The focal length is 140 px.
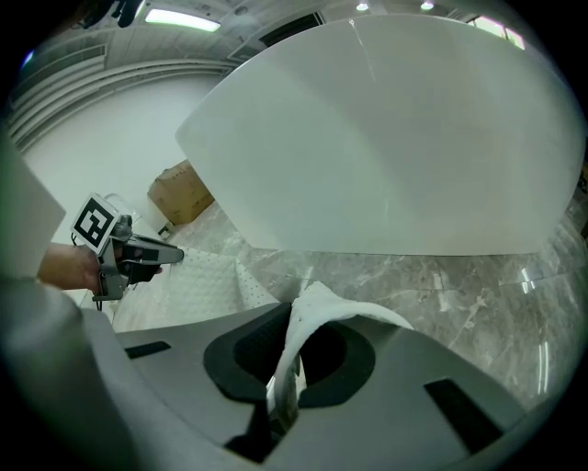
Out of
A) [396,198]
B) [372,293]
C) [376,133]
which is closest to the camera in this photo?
[376,133]

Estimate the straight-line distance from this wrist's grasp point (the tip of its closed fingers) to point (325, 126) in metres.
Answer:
0.29

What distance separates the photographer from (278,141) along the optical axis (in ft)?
0.89

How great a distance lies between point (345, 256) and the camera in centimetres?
45.5

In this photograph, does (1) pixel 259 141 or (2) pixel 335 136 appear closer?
(2) pixel 335 136

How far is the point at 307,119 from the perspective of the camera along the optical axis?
0.719ft

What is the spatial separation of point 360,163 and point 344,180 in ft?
0.17

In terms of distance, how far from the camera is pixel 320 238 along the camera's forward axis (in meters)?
0.46

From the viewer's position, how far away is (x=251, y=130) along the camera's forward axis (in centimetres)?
26.6

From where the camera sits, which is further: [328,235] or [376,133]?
[328,235]

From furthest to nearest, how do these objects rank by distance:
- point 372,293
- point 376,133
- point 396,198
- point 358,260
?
point 358,260 → point 372,293 → point 396,198 → point 376,133

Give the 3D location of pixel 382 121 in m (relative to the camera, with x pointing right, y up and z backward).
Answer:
(0.158, 0.195, -0.176)

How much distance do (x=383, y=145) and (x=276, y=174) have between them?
0.818ft

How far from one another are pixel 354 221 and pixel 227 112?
419 mm

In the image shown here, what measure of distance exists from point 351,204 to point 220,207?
1437 millimetres

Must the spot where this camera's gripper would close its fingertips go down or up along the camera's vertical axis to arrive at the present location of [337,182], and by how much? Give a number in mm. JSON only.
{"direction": "up", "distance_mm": 171}

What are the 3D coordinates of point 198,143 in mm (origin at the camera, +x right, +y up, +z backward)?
(-280, 274, -327)

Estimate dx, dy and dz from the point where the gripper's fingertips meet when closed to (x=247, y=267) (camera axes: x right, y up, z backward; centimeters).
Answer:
(-18.7, -9.2, -47.7)

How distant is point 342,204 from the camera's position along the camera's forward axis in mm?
336

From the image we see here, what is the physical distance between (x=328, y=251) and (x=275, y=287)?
0.23 metres

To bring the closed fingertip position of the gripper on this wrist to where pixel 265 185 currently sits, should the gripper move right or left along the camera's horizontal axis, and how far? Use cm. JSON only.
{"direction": "left", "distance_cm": 6.6}

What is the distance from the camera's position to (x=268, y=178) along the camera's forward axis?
1.166ft

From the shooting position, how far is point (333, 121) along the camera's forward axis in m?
0.21

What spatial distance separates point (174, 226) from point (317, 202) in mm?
2399

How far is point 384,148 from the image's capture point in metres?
0.21

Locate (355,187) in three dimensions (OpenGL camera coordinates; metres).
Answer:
(0.143, 0.106, -0.290)

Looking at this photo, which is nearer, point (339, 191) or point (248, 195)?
point (339, 191)
